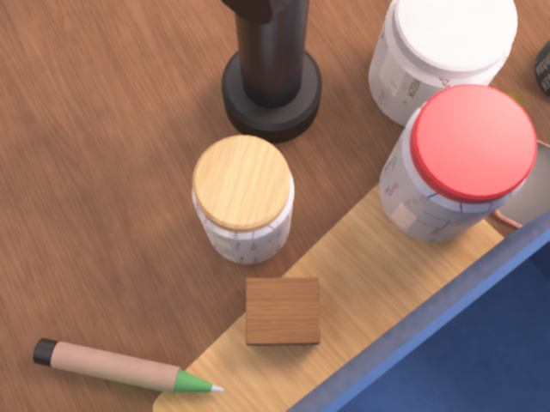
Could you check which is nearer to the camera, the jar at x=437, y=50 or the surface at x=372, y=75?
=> the jar at x=437, y=50
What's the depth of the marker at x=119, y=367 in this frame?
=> 0.429 m
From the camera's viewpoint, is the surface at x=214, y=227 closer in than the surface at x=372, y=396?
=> yep
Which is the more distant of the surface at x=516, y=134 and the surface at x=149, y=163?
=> the surface at x=149, y=163
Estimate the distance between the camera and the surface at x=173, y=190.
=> 0.483 m
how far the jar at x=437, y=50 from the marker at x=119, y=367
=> 0.300 m
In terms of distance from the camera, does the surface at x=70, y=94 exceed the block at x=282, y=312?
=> yep
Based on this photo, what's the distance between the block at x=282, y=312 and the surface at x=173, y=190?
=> 0.131 m
